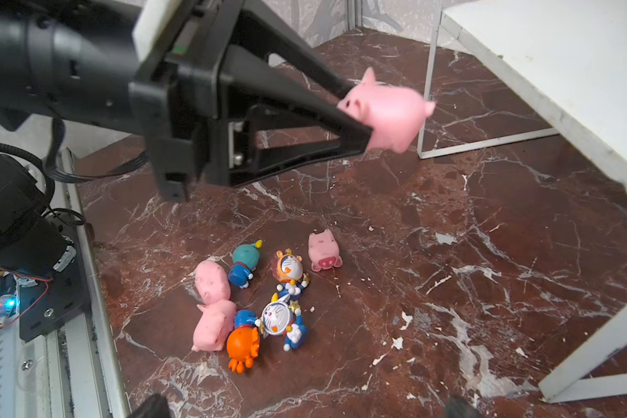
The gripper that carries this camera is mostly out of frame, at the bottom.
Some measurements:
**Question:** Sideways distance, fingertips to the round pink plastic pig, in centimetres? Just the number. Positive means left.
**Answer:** -4.8

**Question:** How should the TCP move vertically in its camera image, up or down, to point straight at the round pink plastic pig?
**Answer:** up

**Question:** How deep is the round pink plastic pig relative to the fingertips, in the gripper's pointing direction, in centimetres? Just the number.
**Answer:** 10.3

